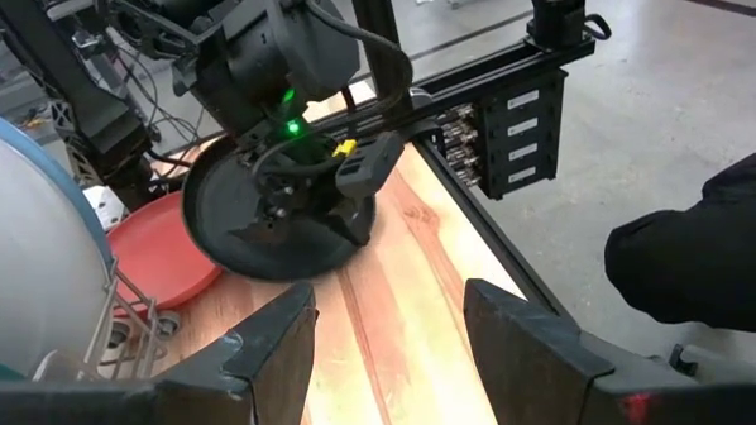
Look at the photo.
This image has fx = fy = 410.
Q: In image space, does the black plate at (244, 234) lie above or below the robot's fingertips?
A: above
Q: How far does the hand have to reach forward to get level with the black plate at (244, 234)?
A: 21.0 centimeters
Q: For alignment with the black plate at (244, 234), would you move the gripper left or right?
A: left
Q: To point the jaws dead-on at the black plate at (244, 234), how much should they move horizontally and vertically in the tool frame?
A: left: 9.9 centimeters; down: 5.8 centimeters
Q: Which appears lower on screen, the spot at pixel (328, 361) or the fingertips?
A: the spot at pixel (328, 361)
